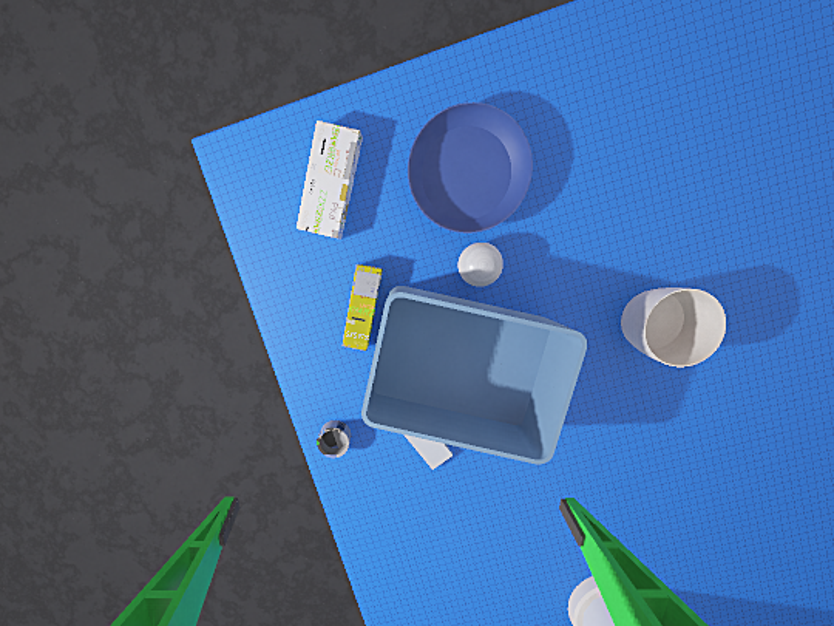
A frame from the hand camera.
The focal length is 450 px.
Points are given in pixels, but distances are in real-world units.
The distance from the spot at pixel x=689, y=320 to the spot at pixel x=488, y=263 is 0.218 m.
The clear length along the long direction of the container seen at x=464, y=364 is 0.167 m.
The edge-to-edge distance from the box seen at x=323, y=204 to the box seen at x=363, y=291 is 0.031 m.
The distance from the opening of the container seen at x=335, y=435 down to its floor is 0.017 m.
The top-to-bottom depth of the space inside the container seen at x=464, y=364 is 0.086 m.
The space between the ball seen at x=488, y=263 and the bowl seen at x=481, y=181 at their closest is 0.010 m.
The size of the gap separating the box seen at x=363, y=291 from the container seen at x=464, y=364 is 0.009 m.
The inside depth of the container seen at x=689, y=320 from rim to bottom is 0.053 m.
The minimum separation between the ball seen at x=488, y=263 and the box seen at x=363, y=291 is 0.075 m.
